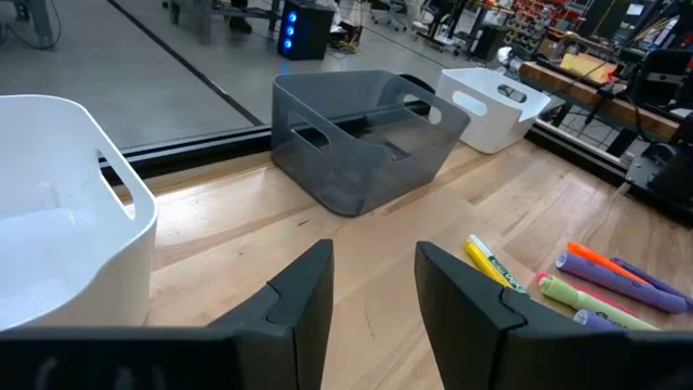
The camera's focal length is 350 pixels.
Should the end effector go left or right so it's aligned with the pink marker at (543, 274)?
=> right
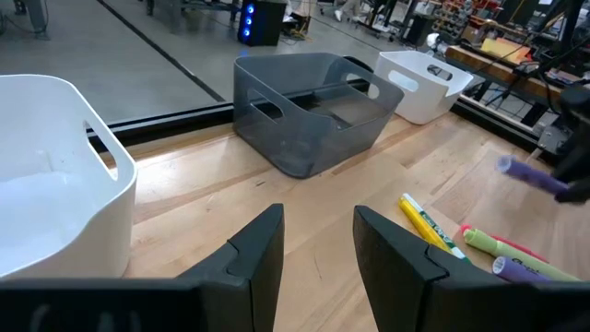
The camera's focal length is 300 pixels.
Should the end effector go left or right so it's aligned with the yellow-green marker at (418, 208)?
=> right
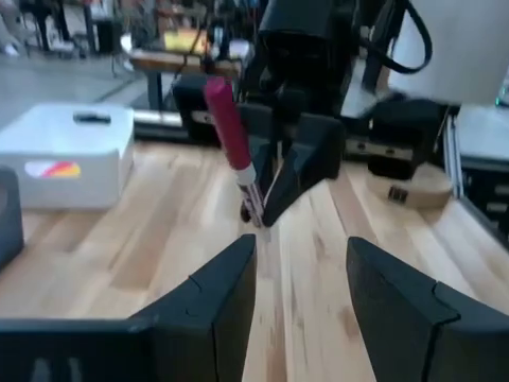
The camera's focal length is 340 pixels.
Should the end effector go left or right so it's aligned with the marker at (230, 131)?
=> left
